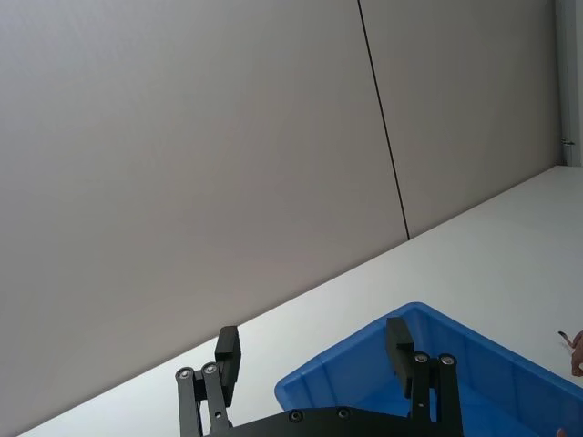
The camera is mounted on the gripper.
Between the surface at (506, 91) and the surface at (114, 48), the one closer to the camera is the surface at (114, 48).
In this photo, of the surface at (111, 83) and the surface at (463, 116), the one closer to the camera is the surface at (111, 83).
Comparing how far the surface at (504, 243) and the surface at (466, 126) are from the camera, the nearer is the surface at (504, 243).
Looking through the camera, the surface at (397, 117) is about 62.1cm away.
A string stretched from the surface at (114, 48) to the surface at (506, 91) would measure 69.2cm.
